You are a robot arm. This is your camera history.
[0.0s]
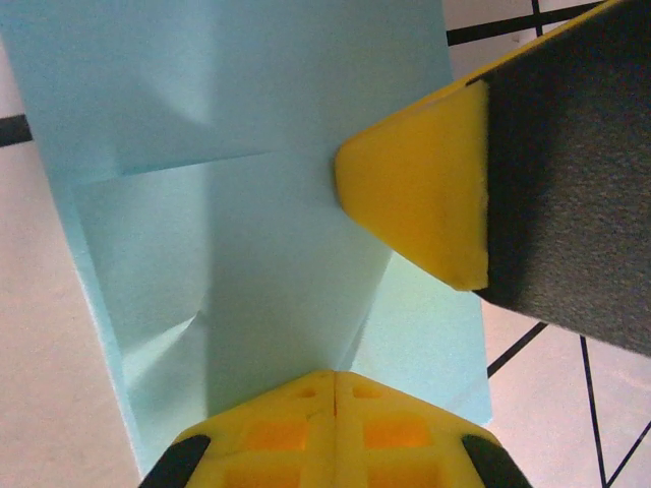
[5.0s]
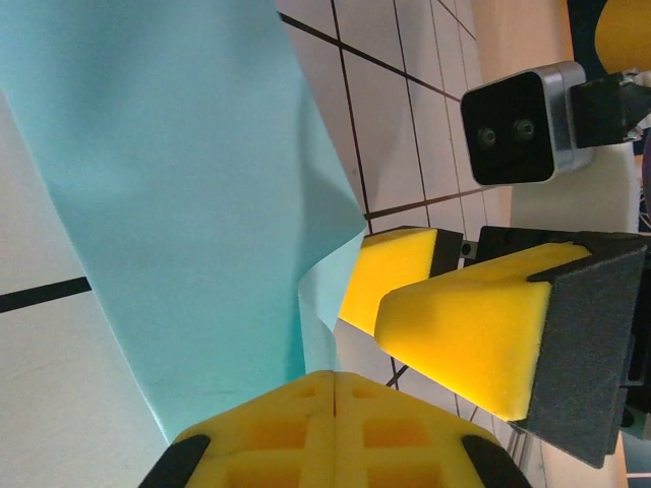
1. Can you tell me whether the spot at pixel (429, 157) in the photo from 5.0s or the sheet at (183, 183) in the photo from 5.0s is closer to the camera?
the sheet at (183, 183) in the photo from 5.0s
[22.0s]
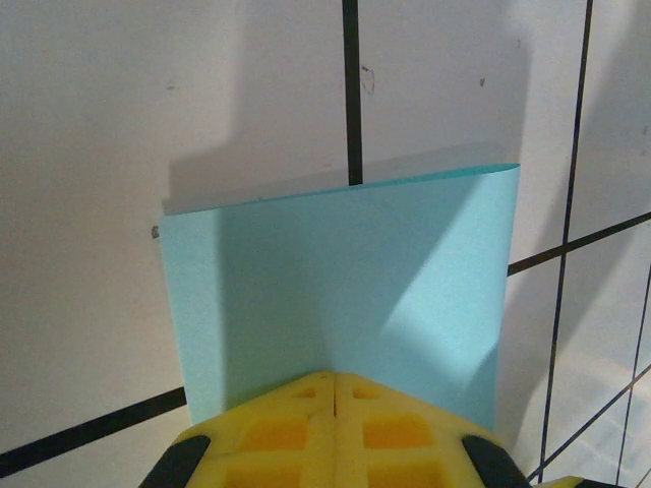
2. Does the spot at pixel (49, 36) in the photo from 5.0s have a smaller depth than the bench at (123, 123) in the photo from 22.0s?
no
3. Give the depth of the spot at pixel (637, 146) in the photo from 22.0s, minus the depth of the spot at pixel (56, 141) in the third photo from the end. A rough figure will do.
11 cm
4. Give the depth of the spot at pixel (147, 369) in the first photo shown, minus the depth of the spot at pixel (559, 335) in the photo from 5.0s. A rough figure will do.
-2 cm
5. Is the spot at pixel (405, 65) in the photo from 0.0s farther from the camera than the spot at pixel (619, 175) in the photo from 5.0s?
no
